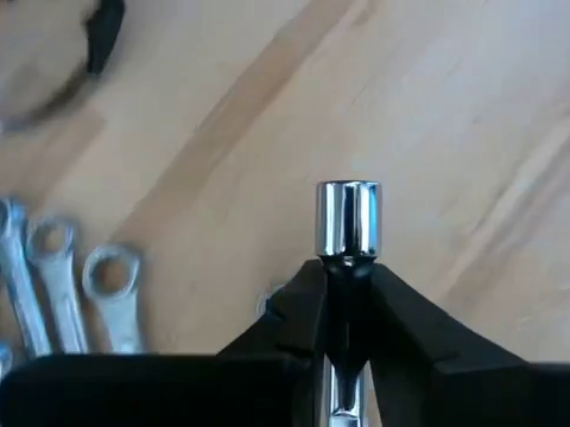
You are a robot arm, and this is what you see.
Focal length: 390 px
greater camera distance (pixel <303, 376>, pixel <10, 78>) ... pixel <10, 78>
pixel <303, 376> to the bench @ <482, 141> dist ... 0.122 meters
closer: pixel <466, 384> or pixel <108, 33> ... pixel <466, 384>
